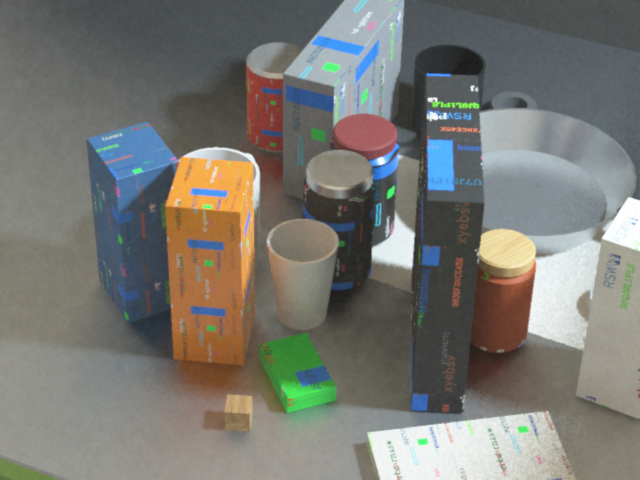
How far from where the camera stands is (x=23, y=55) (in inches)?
79.35

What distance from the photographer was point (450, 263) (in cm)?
141.3

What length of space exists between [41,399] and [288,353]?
24.4 cm

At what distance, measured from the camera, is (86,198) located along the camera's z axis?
70.32 inches

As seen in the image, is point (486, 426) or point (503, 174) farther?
point (503, 174)

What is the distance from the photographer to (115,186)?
1.516m

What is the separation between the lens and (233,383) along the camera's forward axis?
1.558m

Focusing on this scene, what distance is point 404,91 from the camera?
1.966m

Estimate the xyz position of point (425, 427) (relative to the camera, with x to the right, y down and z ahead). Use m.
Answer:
(0.099, 0.176, 1.493)

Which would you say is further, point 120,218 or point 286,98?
point 286,98

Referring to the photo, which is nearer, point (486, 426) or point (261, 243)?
point (486, 426)

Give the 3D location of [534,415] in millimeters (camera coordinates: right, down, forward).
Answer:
(204, 167, 1508)

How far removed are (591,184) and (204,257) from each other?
0.532 metres

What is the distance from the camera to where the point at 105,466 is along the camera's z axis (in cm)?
147.0

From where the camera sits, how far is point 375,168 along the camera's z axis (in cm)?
165.3

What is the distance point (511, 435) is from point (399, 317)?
208 mm

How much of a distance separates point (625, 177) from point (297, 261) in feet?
1.318
